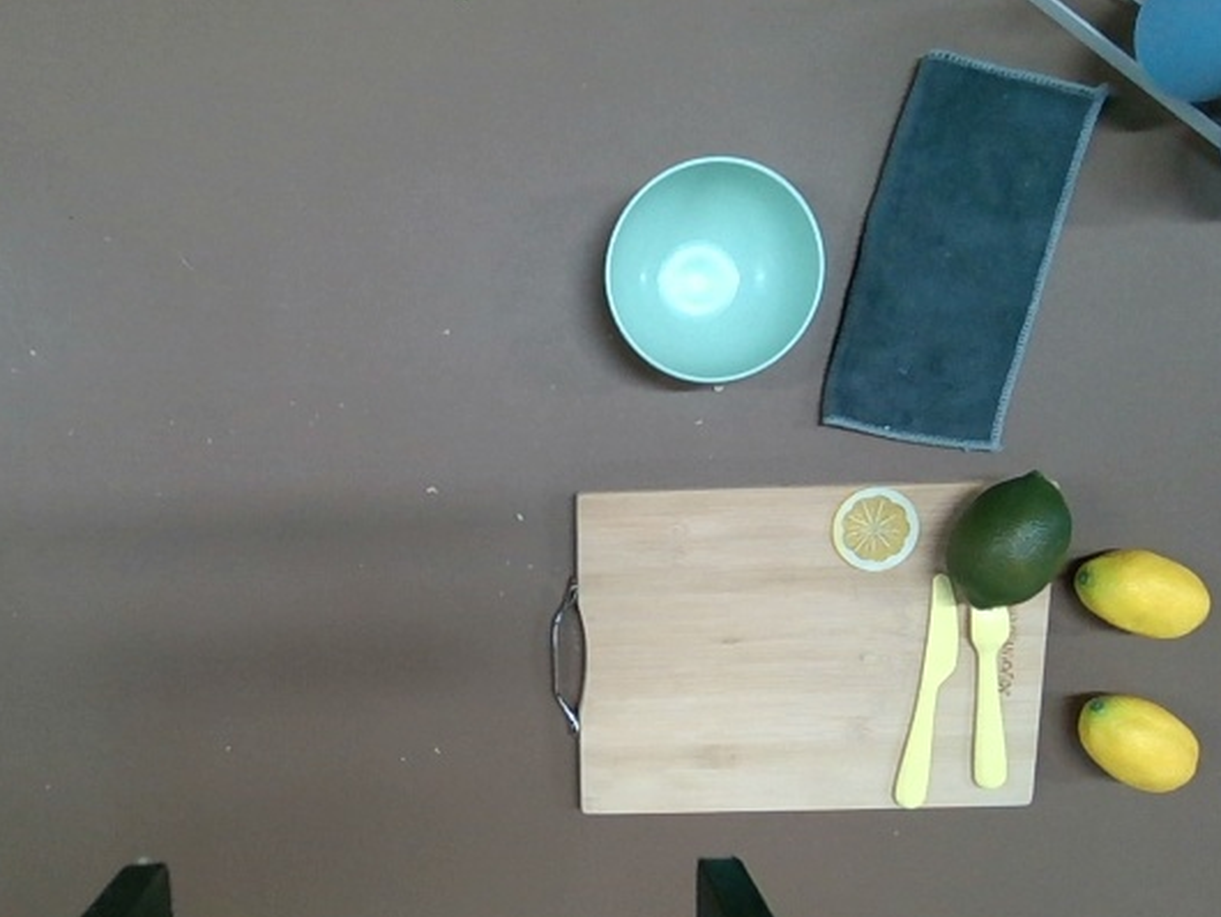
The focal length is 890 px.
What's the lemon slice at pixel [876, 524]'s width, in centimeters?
5.9 cm.
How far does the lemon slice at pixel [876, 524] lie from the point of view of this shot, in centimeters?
61.0 cm.
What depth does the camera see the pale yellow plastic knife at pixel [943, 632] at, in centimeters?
62.1 cm.
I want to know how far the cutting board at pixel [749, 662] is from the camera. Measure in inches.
24.9 in.
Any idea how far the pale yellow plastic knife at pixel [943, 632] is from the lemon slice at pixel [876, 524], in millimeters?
92 mm.
